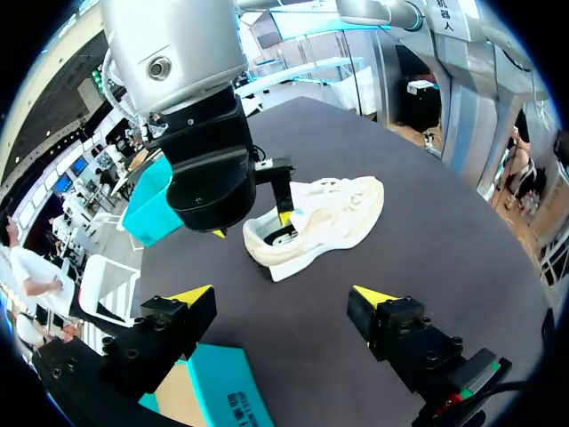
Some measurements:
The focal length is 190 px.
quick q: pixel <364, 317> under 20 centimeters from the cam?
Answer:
yes
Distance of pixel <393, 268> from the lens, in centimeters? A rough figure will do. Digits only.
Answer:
28
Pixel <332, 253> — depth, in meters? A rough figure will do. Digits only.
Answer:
0.34
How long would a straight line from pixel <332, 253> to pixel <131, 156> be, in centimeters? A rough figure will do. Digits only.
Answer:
276
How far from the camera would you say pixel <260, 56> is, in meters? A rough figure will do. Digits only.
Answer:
4.24
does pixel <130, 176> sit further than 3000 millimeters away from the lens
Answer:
no
